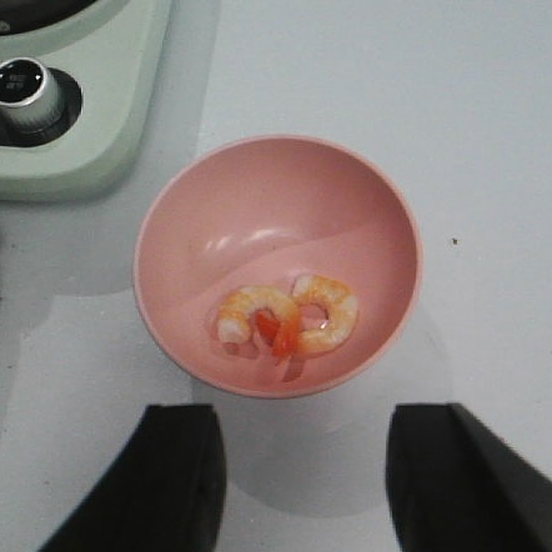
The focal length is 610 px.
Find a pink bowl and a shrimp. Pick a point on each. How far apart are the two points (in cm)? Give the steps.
Pink bowl: pixel (271, 209), depth ≈ 33.8 cm
Shrimp: pixel (317, 290), depth ≈ 32.7 cm
Offset in the image plane ≈ 5.1 cm
Depth offset = 33.8 − 32.7 = 1.1 cm
Straight-line distance = √(offset in the image plane² + depth offset²) = √(5.1² + 1.1²) = 5.2 cm
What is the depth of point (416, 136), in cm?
38.2
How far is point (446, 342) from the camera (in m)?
0.331
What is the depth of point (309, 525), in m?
0.299
